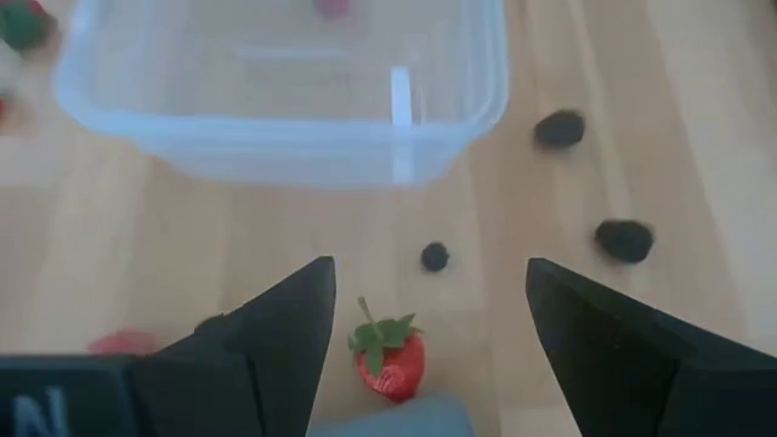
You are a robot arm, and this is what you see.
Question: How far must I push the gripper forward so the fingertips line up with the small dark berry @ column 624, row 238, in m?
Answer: About 0.094m along the axis.

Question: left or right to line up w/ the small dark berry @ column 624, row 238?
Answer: Going by the photo, right.

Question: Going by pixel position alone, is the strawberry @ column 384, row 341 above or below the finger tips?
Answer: In the picture, the strawberry @ column 384, row 341 is below the finger tips.

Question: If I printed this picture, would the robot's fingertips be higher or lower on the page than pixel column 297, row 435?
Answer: In the picture, the robot's fingertips appear higher than pixel column 297, row 435.

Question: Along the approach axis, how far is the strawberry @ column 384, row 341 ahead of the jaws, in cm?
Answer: Approximately 5.0cm.

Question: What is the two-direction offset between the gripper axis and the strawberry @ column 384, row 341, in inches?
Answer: Move 0.5in to the left and 2.3in down.

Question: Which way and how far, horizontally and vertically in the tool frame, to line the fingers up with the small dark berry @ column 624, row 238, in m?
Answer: Move 0.114m to the right and 0.027m down.

